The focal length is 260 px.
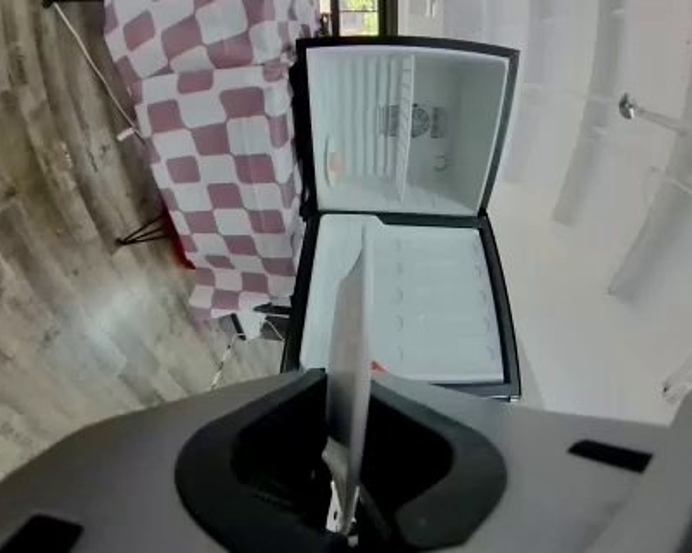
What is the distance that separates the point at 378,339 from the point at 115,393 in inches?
42.31

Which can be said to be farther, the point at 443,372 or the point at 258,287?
the point at 258,287

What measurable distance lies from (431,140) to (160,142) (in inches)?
27.99

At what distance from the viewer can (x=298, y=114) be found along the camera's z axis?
1.625 ft

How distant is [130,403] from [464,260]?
1.34m

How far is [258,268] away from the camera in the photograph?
67.6 cm

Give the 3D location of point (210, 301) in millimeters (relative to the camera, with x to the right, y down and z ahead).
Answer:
(-401, 81, 721)

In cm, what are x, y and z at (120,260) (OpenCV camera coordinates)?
(-86.0, -4.2, 80.3)

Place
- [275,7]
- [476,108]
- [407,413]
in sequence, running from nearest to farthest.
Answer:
[407,413]
[275,7]
[476,108]

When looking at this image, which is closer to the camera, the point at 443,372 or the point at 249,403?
the point at 249,403

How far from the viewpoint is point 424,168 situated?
0.75 m

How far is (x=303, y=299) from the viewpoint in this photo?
51.7 centimetres

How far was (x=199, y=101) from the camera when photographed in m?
0.38

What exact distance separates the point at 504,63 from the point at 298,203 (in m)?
0.55

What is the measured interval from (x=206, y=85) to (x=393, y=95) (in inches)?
18.99

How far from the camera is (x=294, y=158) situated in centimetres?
56.2

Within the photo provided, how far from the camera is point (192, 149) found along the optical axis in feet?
1.50

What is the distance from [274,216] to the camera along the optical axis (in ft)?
1.81

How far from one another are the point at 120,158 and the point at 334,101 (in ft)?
2.67

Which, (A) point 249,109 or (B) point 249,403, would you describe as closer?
(B) point 249,403

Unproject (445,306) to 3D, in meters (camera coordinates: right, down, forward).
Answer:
(0.201, 0.063, 0.516)

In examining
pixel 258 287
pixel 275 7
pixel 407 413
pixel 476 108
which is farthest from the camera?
pixel 258 287

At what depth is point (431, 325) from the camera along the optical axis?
50.1cm
